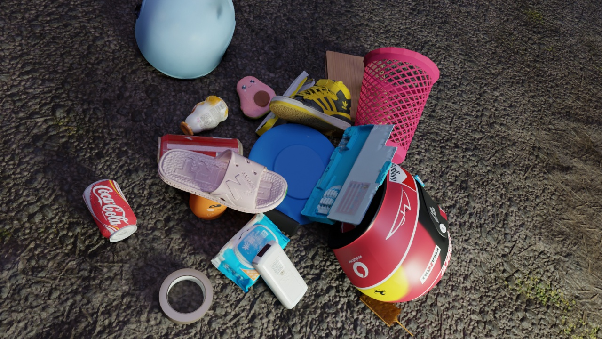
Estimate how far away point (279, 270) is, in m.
0.801
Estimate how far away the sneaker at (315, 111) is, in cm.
97.9
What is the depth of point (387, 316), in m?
0.875
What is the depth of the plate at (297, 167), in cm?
93.3
